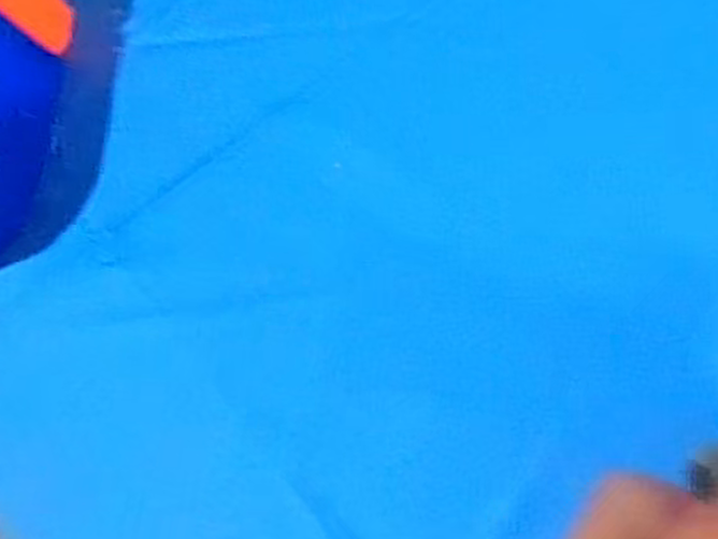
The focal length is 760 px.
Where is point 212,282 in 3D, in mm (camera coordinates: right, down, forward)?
(-63, 5, 379)

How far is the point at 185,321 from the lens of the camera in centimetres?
37.4

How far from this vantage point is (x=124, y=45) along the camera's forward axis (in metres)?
0.41

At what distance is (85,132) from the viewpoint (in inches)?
16.44

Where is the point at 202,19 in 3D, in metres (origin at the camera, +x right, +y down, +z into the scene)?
(-0.074, -0.128, 0.407)

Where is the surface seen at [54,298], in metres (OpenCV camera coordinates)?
(-0.129, 0.012, 0.377)

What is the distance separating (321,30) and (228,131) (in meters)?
0.07

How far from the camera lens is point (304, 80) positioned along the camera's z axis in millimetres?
389

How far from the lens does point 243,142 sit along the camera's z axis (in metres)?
0.39

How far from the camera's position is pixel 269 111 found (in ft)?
1.27

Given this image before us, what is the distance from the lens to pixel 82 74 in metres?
0.42

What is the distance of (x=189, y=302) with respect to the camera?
377mm

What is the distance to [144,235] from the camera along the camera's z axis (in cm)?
38.5

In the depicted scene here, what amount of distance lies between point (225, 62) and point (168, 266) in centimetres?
10.5
